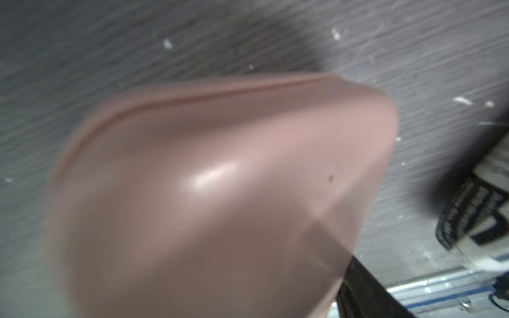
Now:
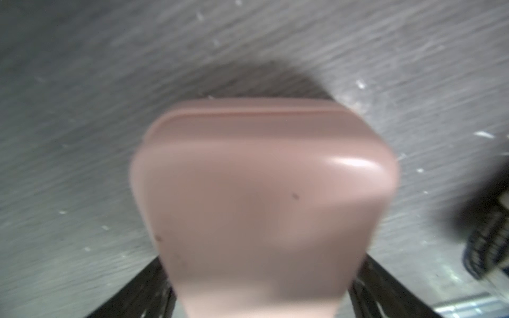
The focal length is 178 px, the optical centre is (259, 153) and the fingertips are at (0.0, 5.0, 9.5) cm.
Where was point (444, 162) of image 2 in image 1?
[422, 130]
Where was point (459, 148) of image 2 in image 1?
[438, 115]
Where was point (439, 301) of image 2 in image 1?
[413, 276]
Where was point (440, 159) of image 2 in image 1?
[418, 127]
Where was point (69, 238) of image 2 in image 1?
[21, 211]
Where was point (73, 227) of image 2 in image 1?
[24, 197]
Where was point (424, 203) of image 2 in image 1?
[401, 176]
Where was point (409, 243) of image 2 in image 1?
[386, 218]
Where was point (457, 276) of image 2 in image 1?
[431, 251]
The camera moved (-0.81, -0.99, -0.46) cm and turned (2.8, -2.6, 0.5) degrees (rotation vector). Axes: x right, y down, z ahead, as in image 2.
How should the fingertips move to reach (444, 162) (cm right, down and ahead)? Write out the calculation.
Match in image 1: (422, 130)
Lens distortion: small, but non-square pixels can throw off triangulation
Depth ≈ 7.9 cm
Right of the camera = (x − centre x) × depth / focal length = (444 − 259) × 7.9 / 178 = 8.2 cm
Down from the camera = (y − centre y) × depth / focal length = (162 − 153) × 7.9 / 178 = 0.4 cm
Offset = (right, down, depth) − fingertips = (8.2, 0.4, 7.9) − (0.0, 5.0, 9.5) = (8.2, -4.6, -1.6) cm
Between the fingers? no
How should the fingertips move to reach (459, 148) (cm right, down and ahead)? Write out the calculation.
Match in image 1: (438, 115)
Lens distortion: small
Corrected for the turn = (438, 115) rotated by (-2.8, 2.6, -0.5) degrees = (453, 121)
Parallax in y = 121 − 148 = -27 px
Pixels from centre = 121 − 153 = -32 px
Depth = (focal length × move down − pixels from centre × move ahead) / parallax = (178 × (-0.99) − (-32) × (-0.46)) / (-27) = (-176.22 − 14.72) / (-27) = -190.94 / (-27) = 7.1 cm
Right of the camera = (x − centre x) × depth / focal length = (459 − 259) × 7.1 / 178 = 8.0 cm
Down from the camera = (y − centre y) × depth / focal length = (148 − 153) × 7.1 / 178 = -0.2 cm
Offset = (right, down, depth) − fingertips = (8.0, -0.2, 7.1) − (0.0, 5.0, 9.5) = (8.0, -5.2, -2.4) cm
Between the fingers? no
